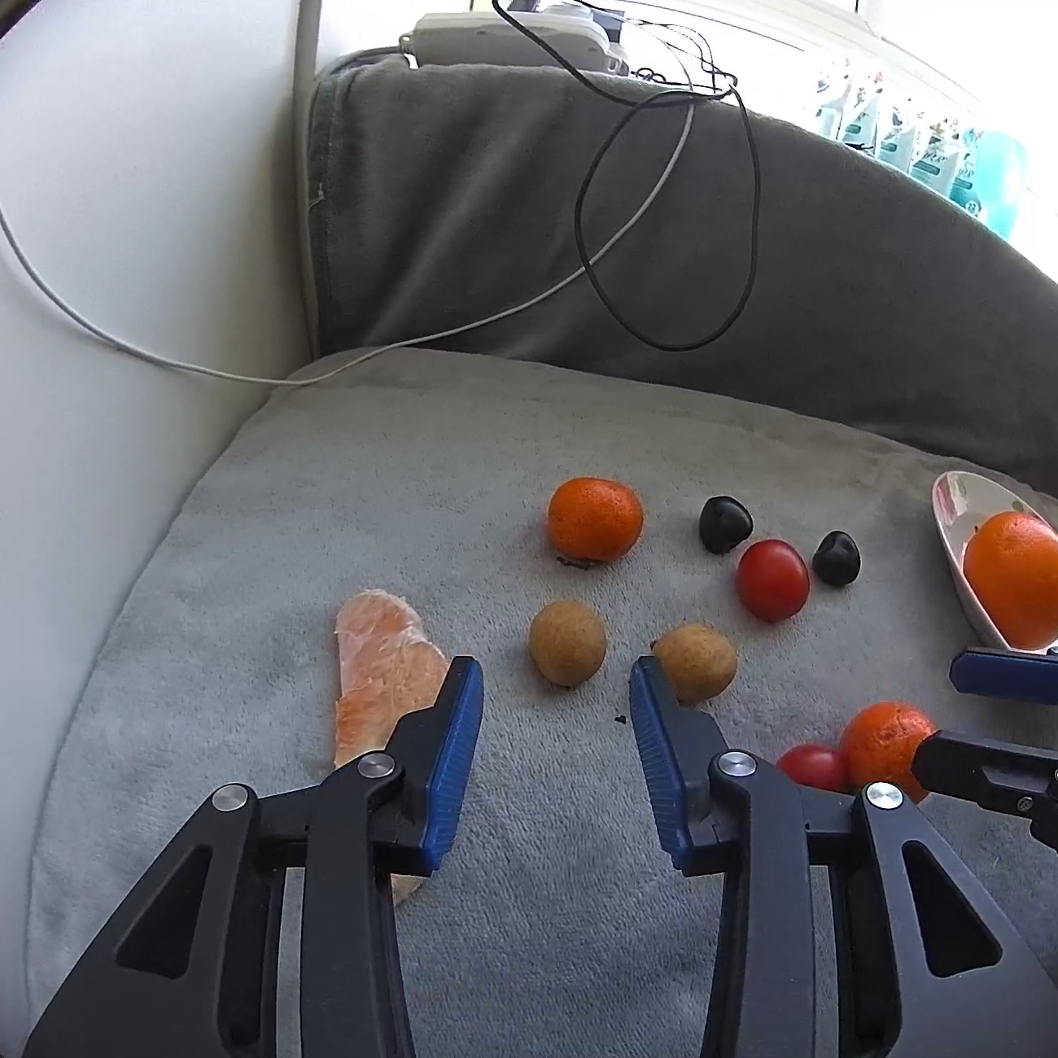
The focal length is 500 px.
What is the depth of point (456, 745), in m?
0.087
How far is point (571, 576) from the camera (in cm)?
19.2
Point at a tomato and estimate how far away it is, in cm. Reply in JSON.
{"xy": [771, 582], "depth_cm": 18.1}
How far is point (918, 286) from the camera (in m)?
0.246
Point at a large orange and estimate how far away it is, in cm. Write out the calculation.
Location: (596, 516)
Edges: (547, 519), (643, 519)
Size in pixels = 643 - 547 = 96 px
True size ≈ 3.6 cm
Depth = focal length * true size / size in pixels = 500 * 3.6 / 96 = 18.8 cm
